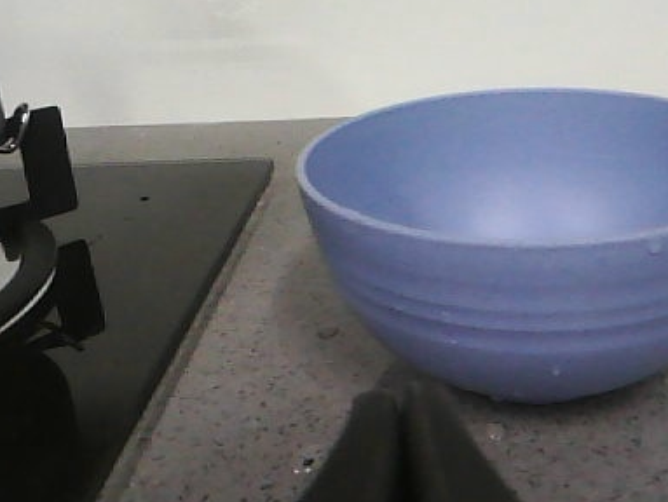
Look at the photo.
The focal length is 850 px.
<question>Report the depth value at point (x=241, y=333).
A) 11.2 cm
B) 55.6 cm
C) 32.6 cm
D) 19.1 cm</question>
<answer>C)</answer>
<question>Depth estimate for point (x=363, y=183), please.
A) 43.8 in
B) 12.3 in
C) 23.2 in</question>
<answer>B)</answer>
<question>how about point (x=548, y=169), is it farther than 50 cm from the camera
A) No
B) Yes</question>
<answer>A)</answer>
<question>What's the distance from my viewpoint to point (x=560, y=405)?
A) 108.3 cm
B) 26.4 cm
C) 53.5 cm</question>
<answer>B)</answer>
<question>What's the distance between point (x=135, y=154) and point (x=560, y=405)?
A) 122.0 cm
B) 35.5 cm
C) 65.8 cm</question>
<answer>B)</answer>
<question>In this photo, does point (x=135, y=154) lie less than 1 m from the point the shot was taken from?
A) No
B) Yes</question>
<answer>B)</answer>
